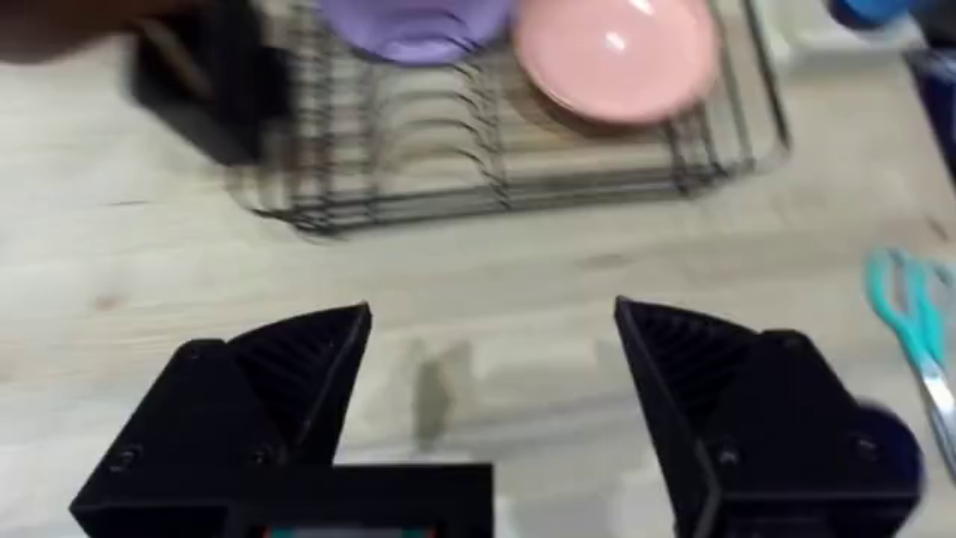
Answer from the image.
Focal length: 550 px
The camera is 0.45 m above the table.
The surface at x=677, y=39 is 0.03 m above the table.
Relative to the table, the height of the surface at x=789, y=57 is 0.03 m.
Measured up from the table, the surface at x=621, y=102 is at 0.03 m.
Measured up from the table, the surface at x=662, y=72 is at 0.03 m.
